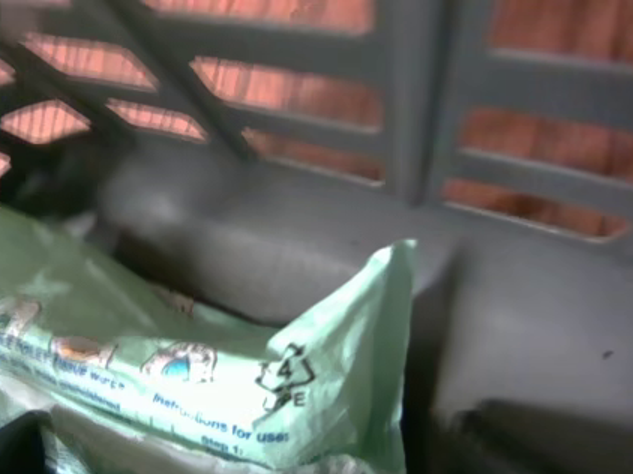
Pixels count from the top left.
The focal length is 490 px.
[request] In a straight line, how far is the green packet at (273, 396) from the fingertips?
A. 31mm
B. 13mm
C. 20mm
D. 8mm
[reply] A. 31mm
